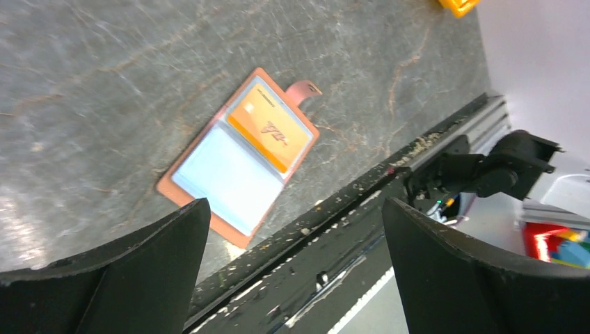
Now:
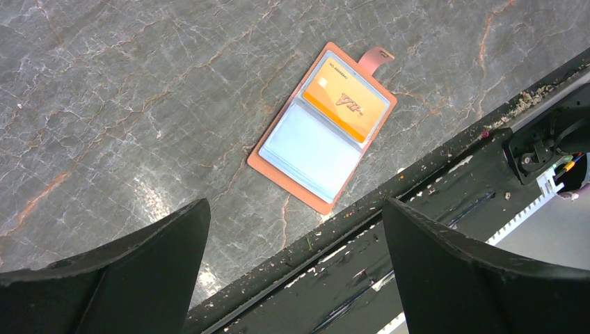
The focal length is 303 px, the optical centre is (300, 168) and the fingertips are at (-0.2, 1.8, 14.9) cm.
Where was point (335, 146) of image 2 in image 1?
[257, 175]
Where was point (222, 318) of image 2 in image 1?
out of view
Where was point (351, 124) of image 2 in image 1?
[274, 153]
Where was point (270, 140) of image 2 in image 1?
[186, 165]
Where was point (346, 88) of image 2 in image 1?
[273, 116]
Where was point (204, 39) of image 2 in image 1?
[114, 39]
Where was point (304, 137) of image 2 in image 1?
[224, 163]
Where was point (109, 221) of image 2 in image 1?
out of view
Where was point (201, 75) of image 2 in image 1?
[106, 81]
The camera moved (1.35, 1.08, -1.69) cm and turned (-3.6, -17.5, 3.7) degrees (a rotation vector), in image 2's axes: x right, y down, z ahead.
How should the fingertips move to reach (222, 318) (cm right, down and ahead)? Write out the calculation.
Match in image 1: out of view, so can't triangulate
Estimated depth ≈ 30.5 cm
Right of the camera ≈ -7.8 cm
Down from the camera ≈ 15.3 cm
From the fingertips = (right, down, depth) - fingertips = (-7.8, 15.3, 30.5) - (-0.2, 1.8, 14.9) = (-7.6, 13.5, 15.6) cm
Between the fingers? no
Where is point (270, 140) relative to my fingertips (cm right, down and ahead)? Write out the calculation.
Match in image 1: (186, 165)
Lens distortion: small
With the camera's turn undone = (186, 165) rotated by (3.6, 17.5, -3.7) degrees = (283, 151)
Parallax in x = 283 - 270 = 13 px
Pixels from centre = 283 - 300 = -17 px
Depth = (focal length · move right - pixels from centre · move ahead) / parallax = (303 · 1.35 - (-17) · (-1.69)) / 13 = (409.05 - 28.73) / 13 = 380.32 / 13 = 29.3 cm
Right of the camera = (x - centre x) · depth / focal length = (270 - 300) · 29.3 / 303 = -2.9 cm
Down from the camera = (y - centre y) · depth / focal length = (140 - 168) · 29.3 / 303 = -2.7 cm
From the fingertips = (right, down, depth) - fingertips = (-2.9, -2.7, 29.3) - (-0.2, 1.8, 14.9) = (-2.7, -4.5, 14.4) cm
Between the fingers? no
